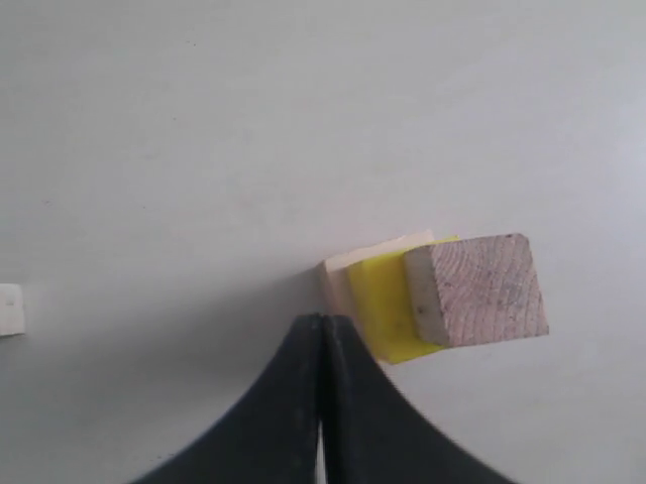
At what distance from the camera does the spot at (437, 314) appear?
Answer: 23.1 centimetres
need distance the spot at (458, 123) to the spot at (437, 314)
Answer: 25.2 centimetres
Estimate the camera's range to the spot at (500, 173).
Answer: 43.4 centimetres
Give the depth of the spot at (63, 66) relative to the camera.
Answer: 42.0 centimetres
